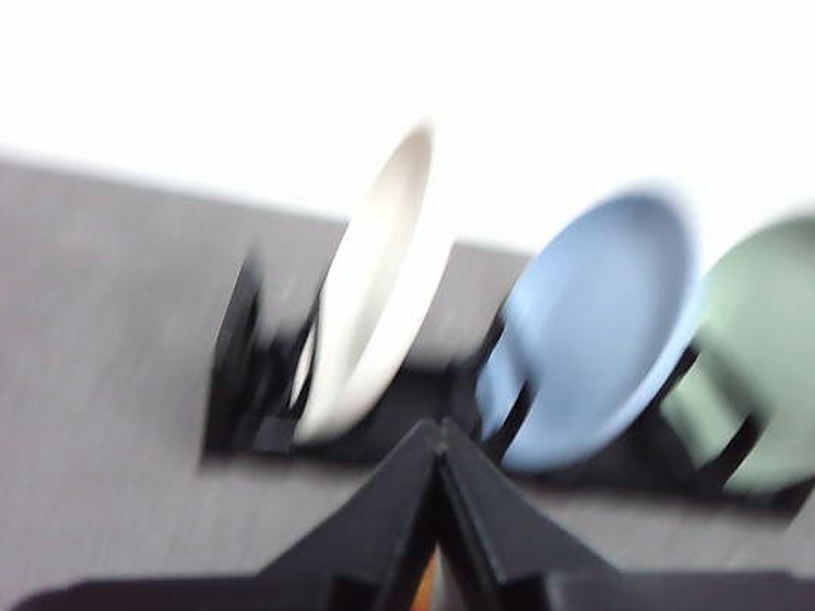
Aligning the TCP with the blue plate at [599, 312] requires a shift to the right.
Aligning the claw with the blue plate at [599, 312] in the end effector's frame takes 11.3cm right and 10.0cm down.
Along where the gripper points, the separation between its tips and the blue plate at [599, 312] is 33.7cm.
